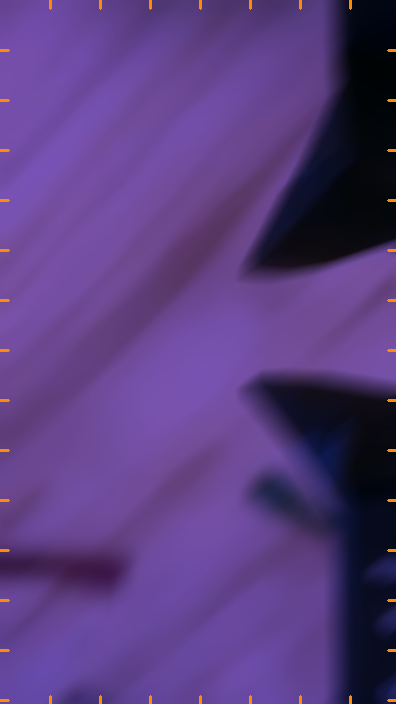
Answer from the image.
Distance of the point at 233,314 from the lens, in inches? The camera is 11.4 in from the point at 233,314.
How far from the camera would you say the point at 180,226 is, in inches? It's roughly 10.7 in from the lens.
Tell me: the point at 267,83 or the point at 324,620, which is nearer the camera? The point at 267,83 is closer to the camera.
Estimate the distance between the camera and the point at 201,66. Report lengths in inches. I'd estimate 9.7 in.
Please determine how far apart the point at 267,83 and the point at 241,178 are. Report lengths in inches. Somewhere around 2.6 in.
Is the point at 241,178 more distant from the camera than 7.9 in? Yes.
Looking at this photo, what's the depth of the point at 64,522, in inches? It's roughly 13.0 in from the lens.
